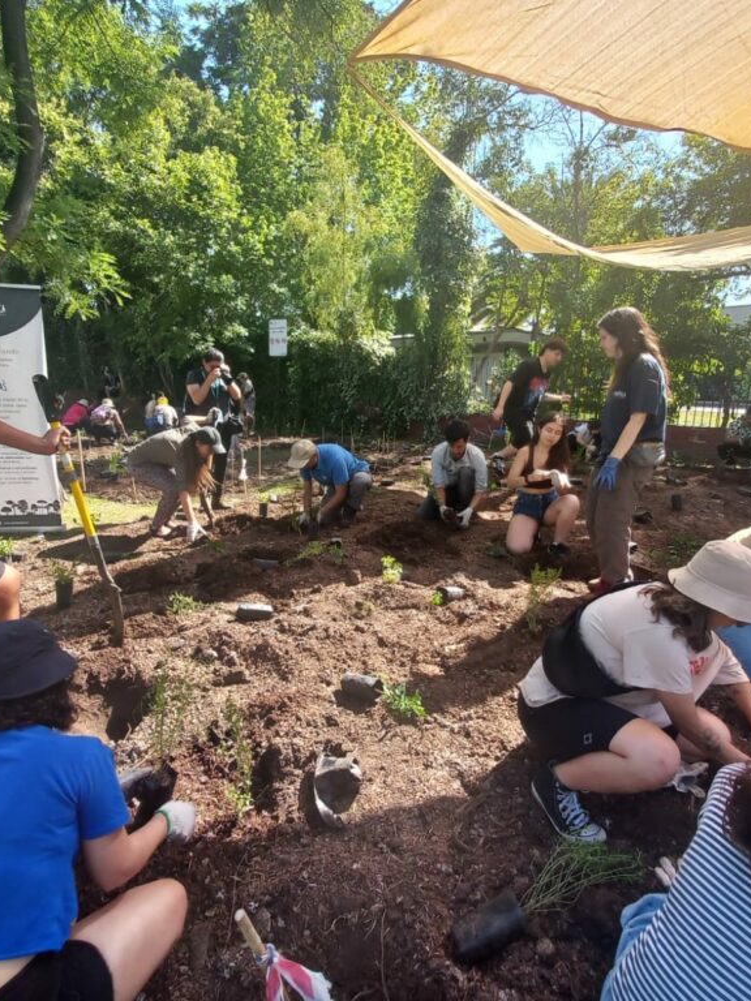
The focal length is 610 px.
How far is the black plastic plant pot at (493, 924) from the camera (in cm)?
173.9
